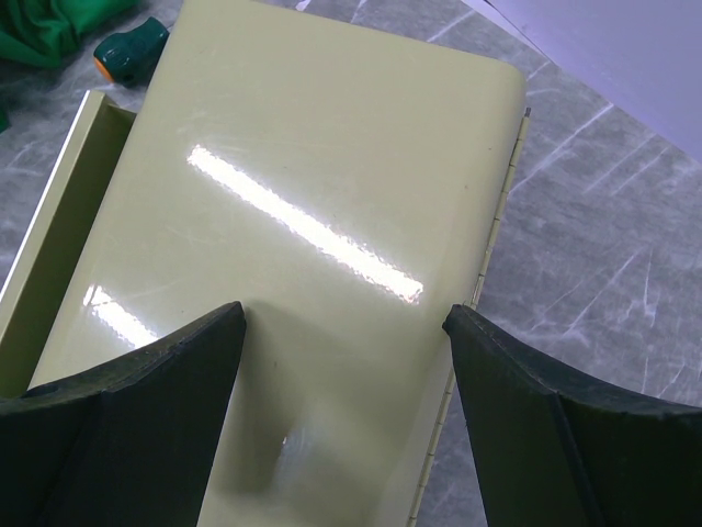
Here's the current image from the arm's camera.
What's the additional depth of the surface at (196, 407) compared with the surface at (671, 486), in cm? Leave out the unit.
6.0
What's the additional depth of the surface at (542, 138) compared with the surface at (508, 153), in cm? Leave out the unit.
21.3
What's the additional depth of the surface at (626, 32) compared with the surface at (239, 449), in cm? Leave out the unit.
19.5
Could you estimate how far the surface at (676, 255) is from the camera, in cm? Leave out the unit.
37.0
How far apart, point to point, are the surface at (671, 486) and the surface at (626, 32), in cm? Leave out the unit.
40.0
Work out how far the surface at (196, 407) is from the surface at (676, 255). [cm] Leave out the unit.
41.2
